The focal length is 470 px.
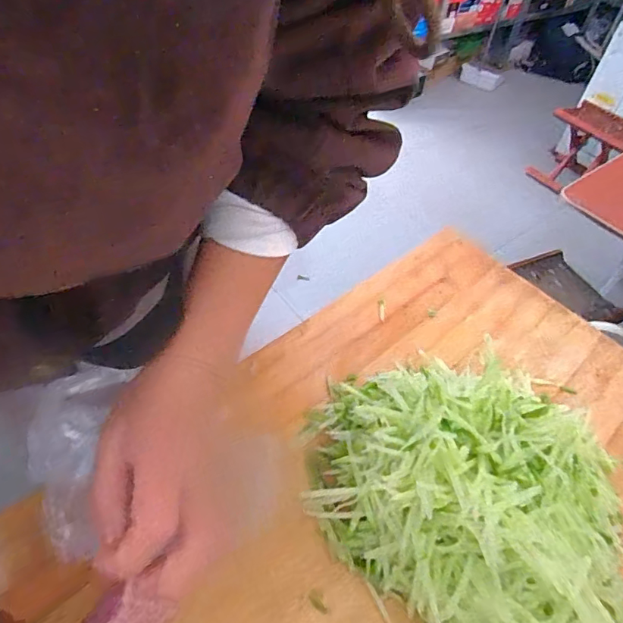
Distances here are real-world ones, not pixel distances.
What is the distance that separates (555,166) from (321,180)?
80.82 inches

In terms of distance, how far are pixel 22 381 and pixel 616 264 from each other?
165.4 centimetres

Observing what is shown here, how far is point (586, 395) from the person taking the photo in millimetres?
357

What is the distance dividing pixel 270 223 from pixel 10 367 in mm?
165

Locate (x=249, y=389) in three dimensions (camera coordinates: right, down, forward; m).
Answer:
(-0.042, 0.050, 0.346)

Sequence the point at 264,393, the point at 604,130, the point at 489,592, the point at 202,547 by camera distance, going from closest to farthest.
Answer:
the point at 202,547 → the point at 489,592 → the point at 264,393 → the point at 604,130

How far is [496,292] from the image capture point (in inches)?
16.35

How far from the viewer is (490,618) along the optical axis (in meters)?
0.244

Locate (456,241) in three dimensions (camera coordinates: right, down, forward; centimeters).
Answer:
(14.1, -7.1, 44.6)

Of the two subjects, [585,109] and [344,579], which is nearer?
[344,579]

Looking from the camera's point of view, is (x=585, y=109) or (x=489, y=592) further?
(x=585, y=109)

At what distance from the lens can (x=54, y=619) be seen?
0.262 m

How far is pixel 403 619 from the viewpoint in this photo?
273 mm

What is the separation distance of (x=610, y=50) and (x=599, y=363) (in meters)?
1.866

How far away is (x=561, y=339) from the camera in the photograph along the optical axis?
1.288 ft

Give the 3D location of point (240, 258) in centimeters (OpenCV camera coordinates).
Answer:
(-4.2, -3.4, 28.7)

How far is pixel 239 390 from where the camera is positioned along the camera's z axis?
1.121ft

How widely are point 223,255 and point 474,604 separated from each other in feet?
0.718

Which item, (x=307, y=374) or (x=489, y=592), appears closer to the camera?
(x=489, y=592)

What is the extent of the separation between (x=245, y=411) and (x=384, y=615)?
0.136 m

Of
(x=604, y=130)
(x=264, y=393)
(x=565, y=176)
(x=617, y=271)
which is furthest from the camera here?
(x=565, y=176)

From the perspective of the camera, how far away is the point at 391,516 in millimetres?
261

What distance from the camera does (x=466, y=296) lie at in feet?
1.333
